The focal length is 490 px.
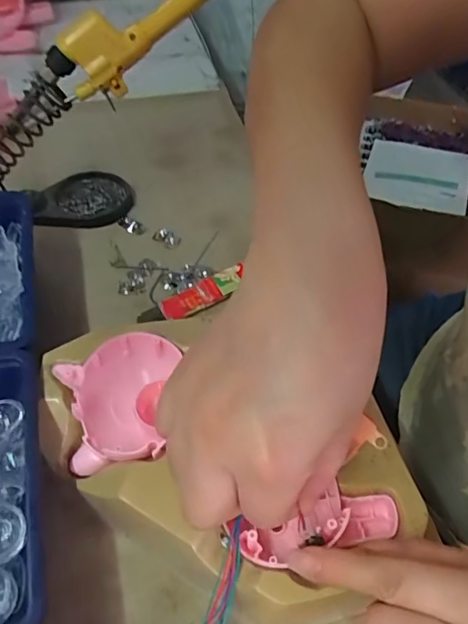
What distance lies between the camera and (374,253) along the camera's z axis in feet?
0.627

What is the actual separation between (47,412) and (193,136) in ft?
1.086

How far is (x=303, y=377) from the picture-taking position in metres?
0.173

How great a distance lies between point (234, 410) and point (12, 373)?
0.512ft

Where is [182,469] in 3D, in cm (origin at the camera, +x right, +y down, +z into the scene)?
(-2.0, 6.3, 19.5)

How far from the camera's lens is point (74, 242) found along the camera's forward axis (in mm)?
405

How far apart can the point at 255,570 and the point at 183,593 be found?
0.172ft

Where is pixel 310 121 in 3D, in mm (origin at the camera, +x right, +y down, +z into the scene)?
(38, -94, 245)

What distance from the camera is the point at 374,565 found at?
0.654ft

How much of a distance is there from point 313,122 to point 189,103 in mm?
333

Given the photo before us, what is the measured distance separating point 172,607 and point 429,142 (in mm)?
930

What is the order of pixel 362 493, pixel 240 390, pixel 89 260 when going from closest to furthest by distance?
pixel 240 390 → pixel 362 493 → pixel 89 260

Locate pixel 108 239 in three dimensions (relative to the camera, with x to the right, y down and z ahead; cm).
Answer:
(-10.2, -5.9, 40.8)

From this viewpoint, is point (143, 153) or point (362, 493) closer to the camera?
point (362, 493)

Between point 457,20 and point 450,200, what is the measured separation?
1.975 feet

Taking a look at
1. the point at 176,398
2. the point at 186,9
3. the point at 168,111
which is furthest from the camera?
the point at 168,111

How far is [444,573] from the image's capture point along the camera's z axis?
0.621ft

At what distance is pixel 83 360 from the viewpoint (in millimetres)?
281

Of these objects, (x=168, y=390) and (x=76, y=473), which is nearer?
(x=168, y=390)

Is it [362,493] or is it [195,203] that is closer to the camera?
[362,493]

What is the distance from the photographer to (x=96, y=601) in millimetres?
246

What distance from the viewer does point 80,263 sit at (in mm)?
386

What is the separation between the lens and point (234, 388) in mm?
179
